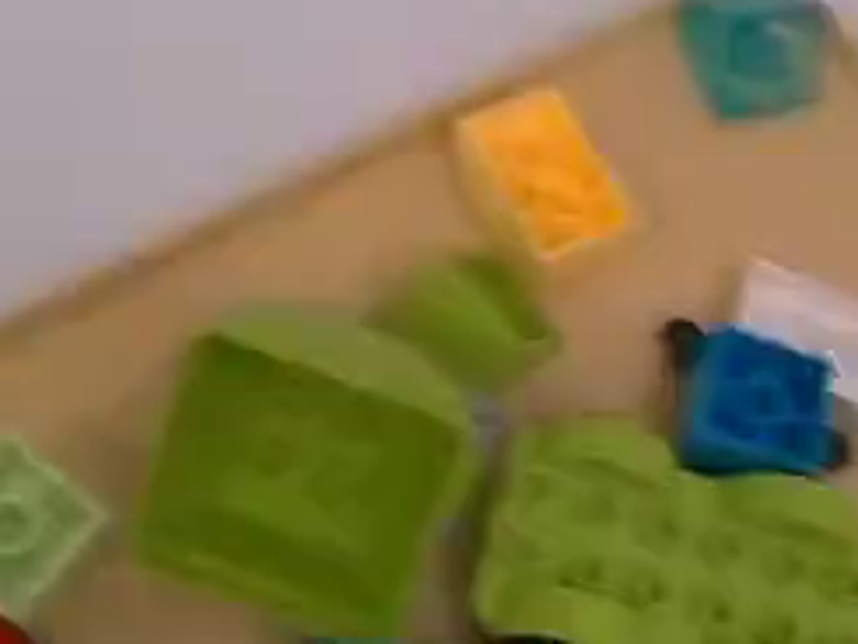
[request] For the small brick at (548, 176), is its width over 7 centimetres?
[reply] no
